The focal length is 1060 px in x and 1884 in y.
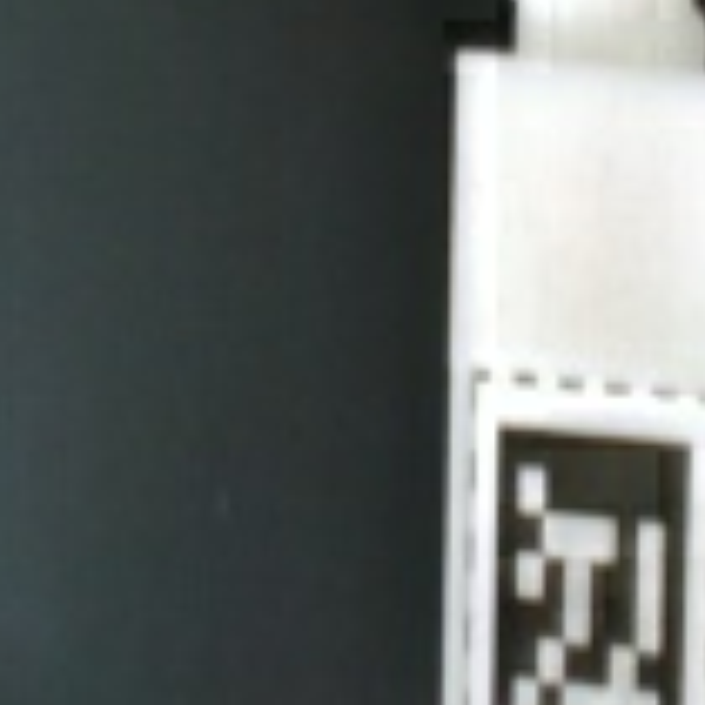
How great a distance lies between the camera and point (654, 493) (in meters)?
0.103

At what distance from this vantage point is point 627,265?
102 mm

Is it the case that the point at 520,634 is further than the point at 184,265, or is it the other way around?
the point at 184,265

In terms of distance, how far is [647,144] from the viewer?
101mm

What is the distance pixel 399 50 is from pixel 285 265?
0.85 inches

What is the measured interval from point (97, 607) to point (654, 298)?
0.080 metres

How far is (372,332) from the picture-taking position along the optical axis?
0.138m

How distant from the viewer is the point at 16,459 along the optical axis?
0.486 feet

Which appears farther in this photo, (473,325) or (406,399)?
(406,399)

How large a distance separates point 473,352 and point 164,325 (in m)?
0.052

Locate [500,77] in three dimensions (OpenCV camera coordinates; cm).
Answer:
(1.4, -1.5, 10.3)

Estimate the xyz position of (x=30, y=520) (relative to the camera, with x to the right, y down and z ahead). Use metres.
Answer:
(-0.042, 0.012, 0.148)

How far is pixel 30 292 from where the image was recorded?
0.481 ft

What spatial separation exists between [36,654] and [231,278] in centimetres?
3.9

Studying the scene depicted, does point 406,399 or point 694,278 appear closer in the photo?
point 694,278

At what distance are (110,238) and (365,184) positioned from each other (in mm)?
34

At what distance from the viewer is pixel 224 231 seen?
0.462 feet

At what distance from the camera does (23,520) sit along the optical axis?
0.487 ft

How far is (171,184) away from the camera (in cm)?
14.2

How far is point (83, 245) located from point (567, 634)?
7.2cm

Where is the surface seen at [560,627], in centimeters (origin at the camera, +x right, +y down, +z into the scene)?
(2.1, 1.6, 10.6)
